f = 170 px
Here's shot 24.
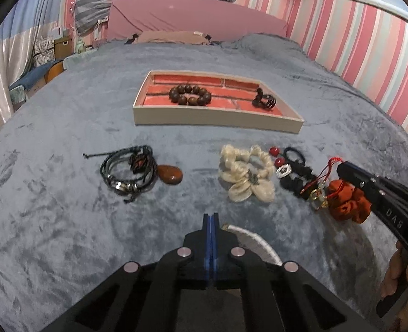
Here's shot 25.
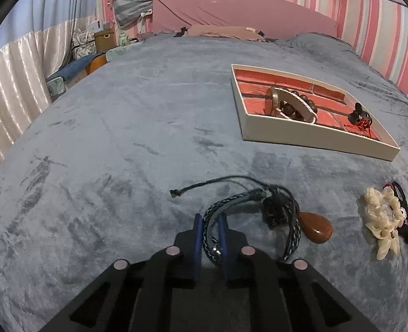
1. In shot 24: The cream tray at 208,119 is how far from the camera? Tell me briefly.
Looks like 27.9 cm.
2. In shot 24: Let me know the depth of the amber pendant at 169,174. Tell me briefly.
Somewhere near 19.6 cm.
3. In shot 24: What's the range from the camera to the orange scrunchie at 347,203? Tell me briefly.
I'd say 17.8 cm.
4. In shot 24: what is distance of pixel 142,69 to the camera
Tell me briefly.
Estimated at 51.3 cm.
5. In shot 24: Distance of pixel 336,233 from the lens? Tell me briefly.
Maybe 17.0 cm.
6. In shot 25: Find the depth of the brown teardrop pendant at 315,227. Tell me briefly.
Maybe 11.4 cm.
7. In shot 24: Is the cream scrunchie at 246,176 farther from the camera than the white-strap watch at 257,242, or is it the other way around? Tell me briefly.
The cream scrunchie is more distant.
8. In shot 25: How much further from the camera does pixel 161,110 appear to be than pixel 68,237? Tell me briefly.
That's about 13.4 cm.
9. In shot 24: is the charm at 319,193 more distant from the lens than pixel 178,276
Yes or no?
yes
